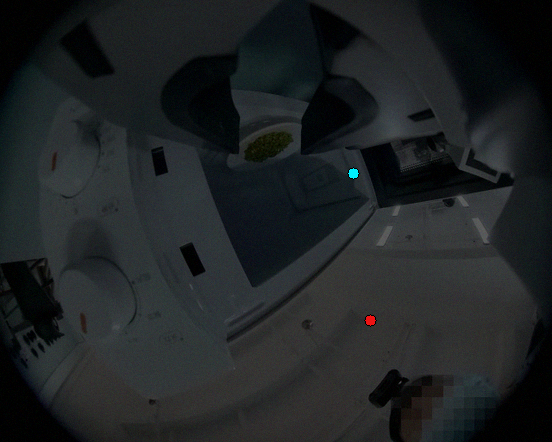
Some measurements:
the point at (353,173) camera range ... 0.254 meters
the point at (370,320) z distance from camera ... 1.838 meters
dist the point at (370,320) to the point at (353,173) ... 3.188 meters
